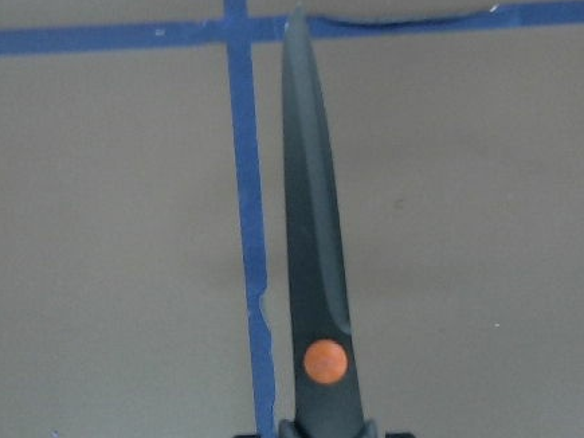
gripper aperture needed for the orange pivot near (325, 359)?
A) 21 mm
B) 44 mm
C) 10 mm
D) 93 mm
C
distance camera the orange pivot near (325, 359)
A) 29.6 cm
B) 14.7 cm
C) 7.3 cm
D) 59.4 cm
B
